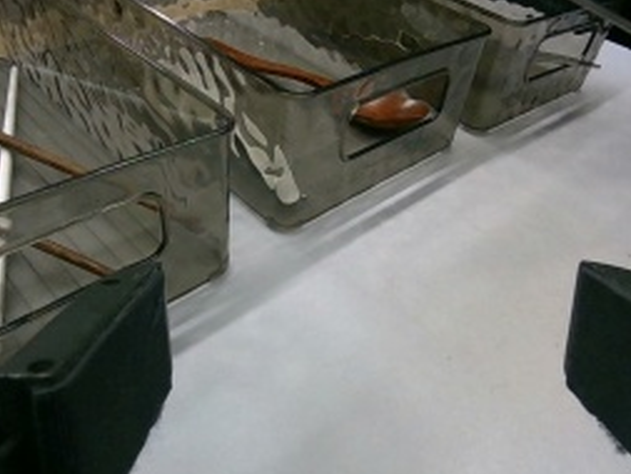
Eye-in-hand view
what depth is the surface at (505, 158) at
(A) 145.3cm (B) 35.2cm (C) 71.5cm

B

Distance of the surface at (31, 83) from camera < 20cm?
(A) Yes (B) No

B

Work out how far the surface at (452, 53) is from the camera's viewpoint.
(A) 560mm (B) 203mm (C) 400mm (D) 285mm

D

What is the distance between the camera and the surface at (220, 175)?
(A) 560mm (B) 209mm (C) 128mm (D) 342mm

B

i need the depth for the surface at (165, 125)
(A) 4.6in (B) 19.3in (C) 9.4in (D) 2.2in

C

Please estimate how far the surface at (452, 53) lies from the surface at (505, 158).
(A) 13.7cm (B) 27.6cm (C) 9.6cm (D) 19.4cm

C

